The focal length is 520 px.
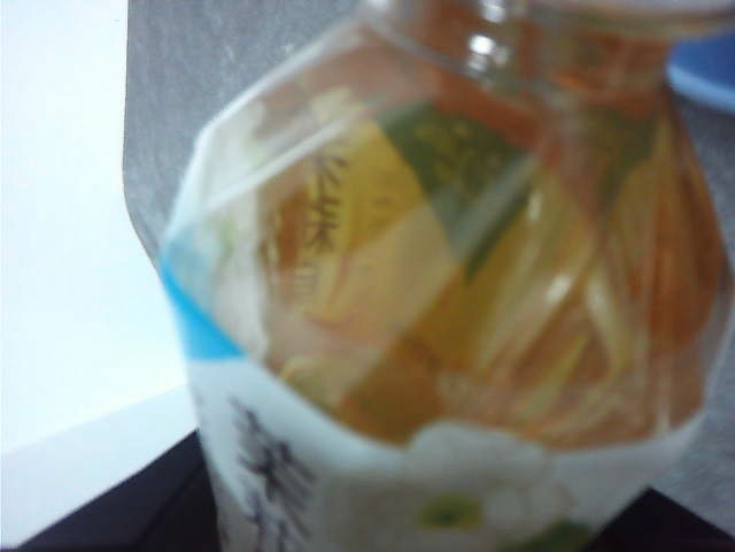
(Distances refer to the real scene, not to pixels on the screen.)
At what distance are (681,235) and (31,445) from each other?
2.682 feet

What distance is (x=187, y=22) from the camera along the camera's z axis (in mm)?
471

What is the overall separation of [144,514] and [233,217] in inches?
6.84

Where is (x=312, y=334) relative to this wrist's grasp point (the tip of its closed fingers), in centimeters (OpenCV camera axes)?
(-2.5, -0.8, 7.4)

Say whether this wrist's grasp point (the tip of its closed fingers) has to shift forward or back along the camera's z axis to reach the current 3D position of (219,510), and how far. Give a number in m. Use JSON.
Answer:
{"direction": "back", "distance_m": 0.034}

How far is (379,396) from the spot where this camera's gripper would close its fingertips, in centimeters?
6.8

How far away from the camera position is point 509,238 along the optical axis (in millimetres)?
229

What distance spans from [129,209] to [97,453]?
34.2 centimetres

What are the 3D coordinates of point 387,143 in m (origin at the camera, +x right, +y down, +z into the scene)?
(0.005, -0.061, 0.240)

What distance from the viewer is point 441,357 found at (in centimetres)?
20.2

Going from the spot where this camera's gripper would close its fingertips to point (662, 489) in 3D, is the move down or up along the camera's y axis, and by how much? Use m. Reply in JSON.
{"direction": "down", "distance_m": 0.068}

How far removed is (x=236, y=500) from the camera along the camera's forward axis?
0.087 metres

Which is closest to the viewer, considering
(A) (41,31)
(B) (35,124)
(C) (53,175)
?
(A) (41,31)

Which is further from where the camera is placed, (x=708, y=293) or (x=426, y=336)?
(x=708, y=293)

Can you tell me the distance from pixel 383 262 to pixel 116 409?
0.736 metres

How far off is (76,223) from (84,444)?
30.7 cm

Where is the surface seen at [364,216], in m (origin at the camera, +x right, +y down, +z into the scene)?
(-0.005, -0.026, 0.223)

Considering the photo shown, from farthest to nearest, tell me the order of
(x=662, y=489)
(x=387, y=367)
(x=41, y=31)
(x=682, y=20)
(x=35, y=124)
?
(x=35, y=124), (x=41, y=31), (x=662, y=489), (x=682, y=20), (x=387, y=367)

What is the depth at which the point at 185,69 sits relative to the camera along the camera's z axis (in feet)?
1.635

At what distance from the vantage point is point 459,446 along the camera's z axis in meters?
0.111

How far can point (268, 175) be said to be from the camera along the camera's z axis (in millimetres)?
243

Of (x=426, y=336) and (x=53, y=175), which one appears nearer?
(x=426, y=336)

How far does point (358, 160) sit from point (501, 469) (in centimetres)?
16.4

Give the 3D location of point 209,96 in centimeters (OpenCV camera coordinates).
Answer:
(-15.2, -16.4, 47.6)

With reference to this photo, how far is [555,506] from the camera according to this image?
3.17 inches

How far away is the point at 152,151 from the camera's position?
62.8 centimetres

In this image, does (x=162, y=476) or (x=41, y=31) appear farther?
(x=41, y=31)
